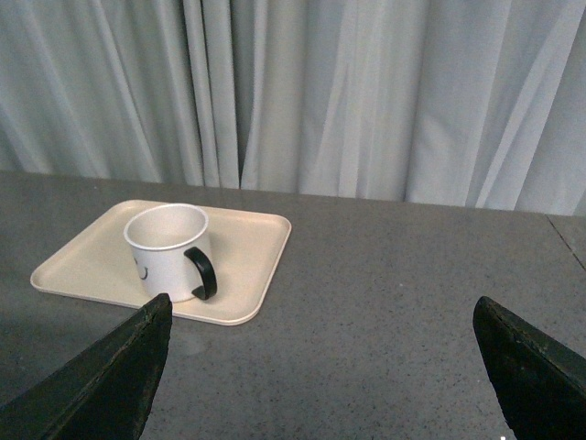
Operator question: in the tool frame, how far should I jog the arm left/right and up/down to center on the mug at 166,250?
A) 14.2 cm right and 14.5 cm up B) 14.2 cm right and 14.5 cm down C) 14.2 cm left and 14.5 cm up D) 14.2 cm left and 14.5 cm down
D
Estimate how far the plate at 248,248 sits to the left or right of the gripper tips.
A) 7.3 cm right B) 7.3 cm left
B
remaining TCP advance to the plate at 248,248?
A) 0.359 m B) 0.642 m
A
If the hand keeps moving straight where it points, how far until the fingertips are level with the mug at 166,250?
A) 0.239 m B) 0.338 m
A
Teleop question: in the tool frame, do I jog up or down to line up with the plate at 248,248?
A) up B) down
B
